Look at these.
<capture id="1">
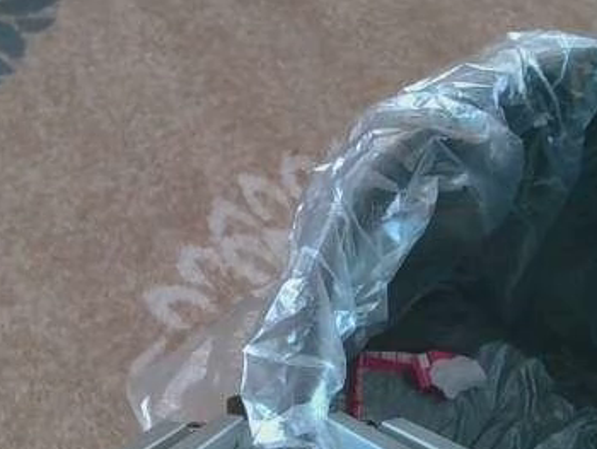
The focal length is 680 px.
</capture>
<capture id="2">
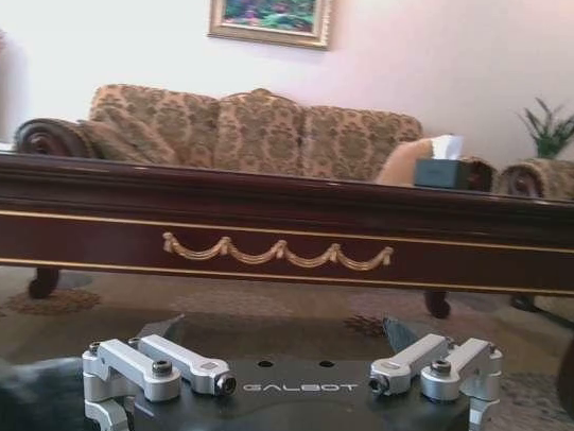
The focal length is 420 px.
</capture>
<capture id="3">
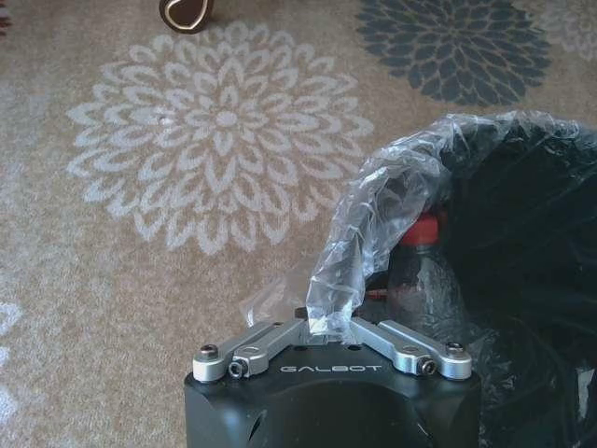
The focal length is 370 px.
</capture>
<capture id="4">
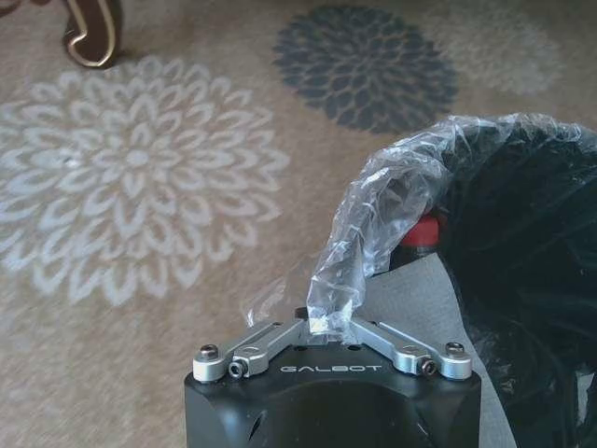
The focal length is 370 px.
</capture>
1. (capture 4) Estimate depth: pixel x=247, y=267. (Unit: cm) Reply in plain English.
In camera coordinates, pixel x=247, y=267 has a depth of 49.7 cm.
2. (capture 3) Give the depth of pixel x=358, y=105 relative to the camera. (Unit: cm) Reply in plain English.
From where the picture was taken, pixel x=358, y=105 is about 59.9 cm away.
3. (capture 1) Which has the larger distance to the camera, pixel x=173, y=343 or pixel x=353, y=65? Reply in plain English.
Of the pair pixel x=173, y=343 and pixel x=353, y=65, the one farther out is pixel x=353, y=65.
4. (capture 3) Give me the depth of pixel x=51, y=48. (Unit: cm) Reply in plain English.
The range from the camera to pixel x=51, y=48 is 59.0 cm.
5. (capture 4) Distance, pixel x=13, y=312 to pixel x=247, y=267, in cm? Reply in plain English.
Taking depth into account, pixel x=13, y=312 and pixel x=247, y=267 are 27.8 cm apart.
